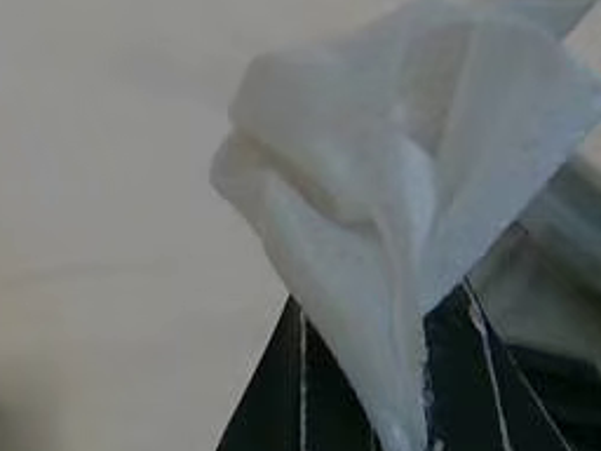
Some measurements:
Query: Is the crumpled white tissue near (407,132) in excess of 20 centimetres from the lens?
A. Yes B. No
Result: B
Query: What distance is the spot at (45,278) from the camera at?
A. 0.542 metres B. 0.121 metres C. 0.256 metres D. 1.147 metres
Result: C
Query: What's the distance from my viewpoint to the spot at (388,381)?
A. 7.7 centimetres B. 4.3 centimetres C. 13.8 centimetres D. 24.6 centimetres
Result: A
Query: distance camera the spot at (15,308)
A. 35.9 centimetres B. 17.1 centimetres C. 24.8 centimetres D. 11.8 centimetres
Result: C
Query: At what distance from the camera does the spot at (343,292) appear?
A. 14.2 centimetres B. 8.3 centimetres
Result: B
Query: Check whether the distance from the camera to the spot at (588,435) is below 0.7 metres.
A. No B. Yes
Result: B
